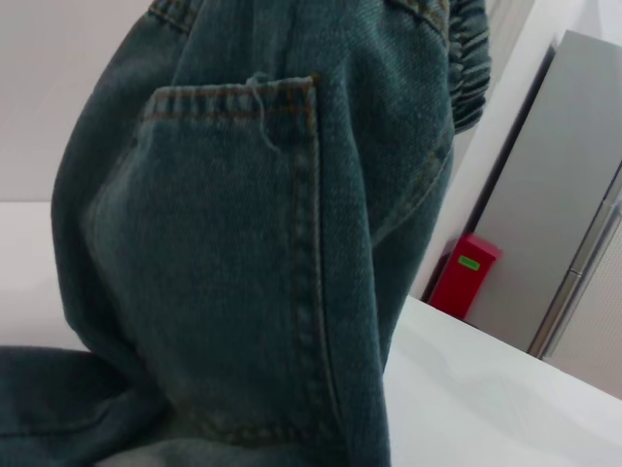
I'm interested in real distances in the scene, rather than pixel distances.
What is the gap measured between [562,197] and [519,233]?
14.3 centimetres

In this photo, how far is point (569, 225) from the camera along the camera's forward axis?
154.0 cm

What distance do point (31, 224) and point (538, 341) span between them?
145.8 centimetres

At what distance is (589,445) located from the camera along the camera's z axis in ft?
1.411

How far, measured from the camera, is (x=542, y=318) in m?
1.601

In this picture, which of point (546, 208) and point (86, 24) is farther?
point (546, 208)

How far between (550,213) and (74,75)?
137.9cm

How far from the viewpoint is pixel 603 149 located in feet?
4.834

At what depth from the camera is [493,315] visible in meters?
1.669

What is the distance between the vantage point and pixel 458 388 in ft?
1.455

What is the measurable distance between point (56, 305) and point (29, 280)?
34mm

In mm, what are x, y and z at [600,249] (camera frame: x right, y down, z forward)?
(746, 34, 1510)

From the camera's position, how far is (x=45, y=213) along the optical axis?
0.479 metres

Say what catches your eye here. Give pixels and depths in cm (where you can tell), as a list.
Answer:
- grey cabinet (573, 194): 152.4 cm
- hanging shorts (243, 243)

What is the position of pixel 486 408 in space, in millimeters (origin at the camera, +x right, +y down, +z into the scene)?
(130, 123, 427)

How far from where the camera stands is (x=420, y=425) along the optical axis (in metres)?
0.363

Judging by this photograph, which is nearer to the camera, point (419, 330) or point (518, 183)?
point (419, 330)
